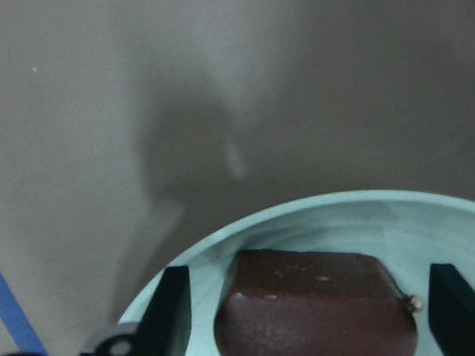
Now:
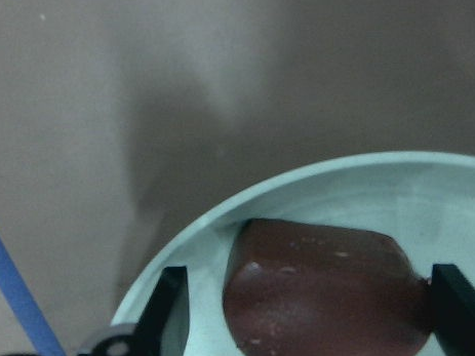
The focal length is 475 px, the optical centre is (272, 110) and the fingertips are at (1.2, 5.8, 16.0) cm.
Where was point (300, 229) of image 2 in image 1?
[285, 257]
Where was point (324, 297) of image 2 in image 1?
[306, 321]
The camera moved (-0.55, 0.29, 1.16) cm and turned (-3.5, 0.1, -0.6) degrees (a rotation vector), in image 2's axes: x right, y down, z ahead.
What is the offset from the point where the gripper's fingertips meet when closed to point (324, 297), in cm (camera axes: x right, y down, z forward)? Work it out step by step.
Match in image 1: (306, 321)
Lens distortion: small
Corrected for the turn = (306, 321) rotated by (3.5, -0.1, 0.6) degrees = (302, 287)
Disparity in x = 302 - 324 = -22 px
Pixels from centre = 302 - 272 = 30 px
Depth = (focal length * move right - pixels from centre * move ahead) / disparity = (475 * (-0.55) - 30 * 1.16) / (-22) = (-261.25 - 34.8) / (-22) = -296.05 / (-22) = 13.5 cm
Right of the camera = (x - centre x) * depth / focal length = (324 - 272) * 13.5 / 475 = 1.5 cm
Down from the camera = (y - centre y) * depth / focal length = (297 - 110) * 13.5 / 475 = 5.3 cm
Offset = (right, down, depth) - fingertips = (1.5, 5.3, 13.5) - (1.2, 5.8, 16.0) = (0.3, -0.5, -2.5) cm
Between the fingers? yes
